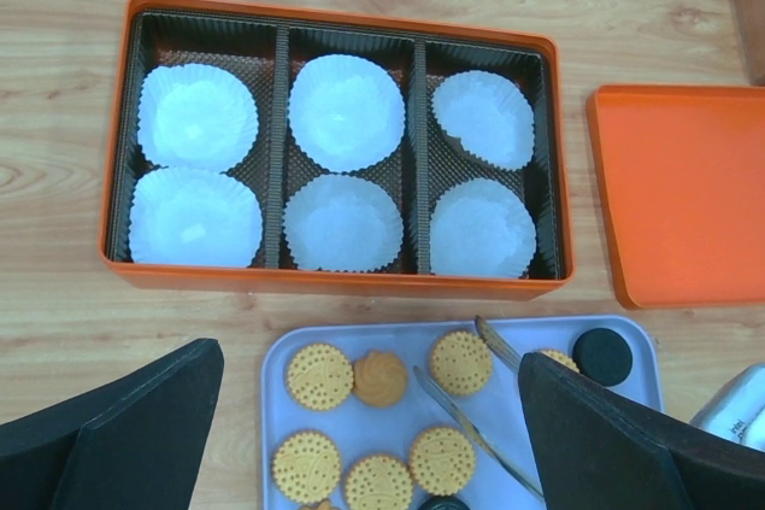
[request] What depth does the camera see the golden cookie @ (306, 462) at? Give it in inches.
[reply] 14.0
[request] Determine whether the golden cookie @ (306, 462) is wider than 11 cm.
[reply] Nope
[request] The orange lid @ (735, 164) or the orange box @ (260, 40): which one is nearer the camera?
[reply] orange box
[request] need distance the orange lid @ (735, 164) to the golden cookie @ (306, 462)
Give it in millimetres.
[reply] 463
